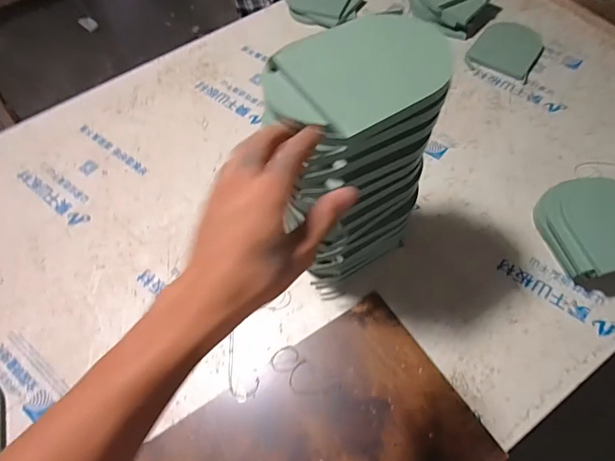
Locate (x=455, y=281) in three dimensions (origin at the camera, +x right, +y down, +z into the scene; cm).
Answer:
(26.6, 9.3, 70.7)

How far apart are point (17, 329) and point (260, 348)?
0.442 meters

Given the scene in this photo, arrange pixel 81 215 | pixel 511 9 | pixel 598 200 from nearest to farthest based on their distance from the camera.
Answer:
pixel 598 200, pixel 81 215, pixel 511 9

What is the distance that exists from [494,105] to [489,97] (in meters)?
0.024

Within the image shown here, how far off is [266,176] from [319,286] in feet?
1.541

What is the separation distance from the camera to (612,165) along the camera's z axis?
2.677 feet

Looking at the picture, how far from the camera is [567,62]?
3.223ft

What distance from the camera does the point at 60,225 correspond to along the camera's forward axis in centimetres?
84.6

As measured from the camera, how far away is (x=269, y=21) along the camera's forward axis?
1140 millimetres

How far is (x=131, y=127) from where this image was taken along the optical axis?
3.163ft

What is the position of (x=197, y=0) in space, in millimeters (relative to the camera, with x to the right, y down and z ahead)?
(-638, -1330, 2546)

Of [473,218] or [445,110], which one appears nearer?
[473,218]

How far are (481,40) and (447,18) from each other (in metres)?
0.100

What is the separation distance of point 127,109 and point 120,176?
7.48 inches

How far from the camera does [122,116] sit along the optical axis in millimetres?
981

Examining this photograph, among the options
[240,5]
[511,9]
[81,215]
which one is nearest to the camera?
[81,215]

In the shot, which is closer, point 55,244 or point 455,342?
point 455,342

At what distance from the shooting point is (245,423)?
2.014ft

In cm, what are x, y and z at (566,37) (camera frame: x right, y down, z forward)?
(65.8, -48.4, 104.7)

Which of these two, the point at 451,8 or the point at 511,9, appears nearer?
the point at 451,8

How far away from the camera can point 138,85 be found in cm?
103.0

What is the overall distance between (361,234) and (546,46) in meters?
0.814

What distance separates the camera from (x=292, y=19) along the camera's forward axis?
1.140 meters
